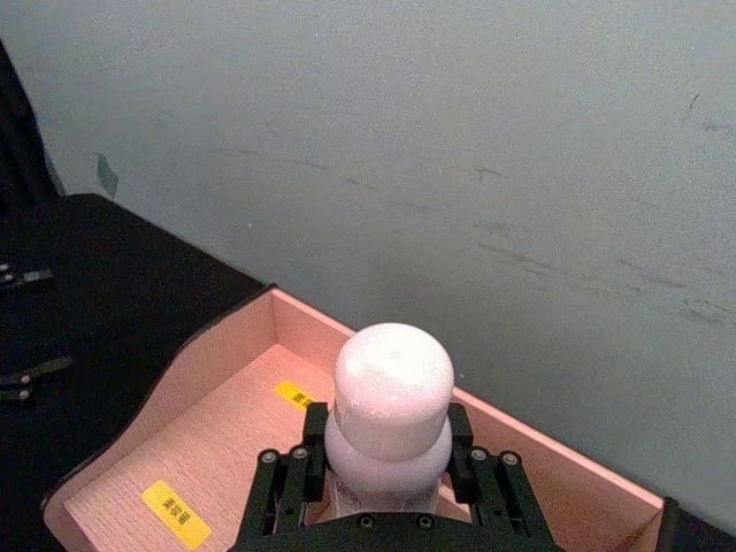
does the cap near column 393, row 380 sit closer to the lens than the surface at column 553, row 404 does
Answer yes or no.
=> yes
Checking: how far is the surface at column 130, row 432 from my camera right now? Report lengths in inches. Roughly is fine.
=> roughly 11 in
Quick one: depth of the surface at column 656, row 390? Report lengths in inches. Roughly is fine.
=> roughly 13 in
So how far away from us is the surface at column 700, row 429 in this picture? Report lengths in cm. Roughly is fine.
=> roughly 32 cm
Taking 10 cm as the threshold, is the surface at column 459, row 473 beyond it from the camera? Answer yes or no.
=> yes
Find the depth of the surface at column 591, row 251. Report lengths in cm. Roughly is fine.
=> roughly 31 cm
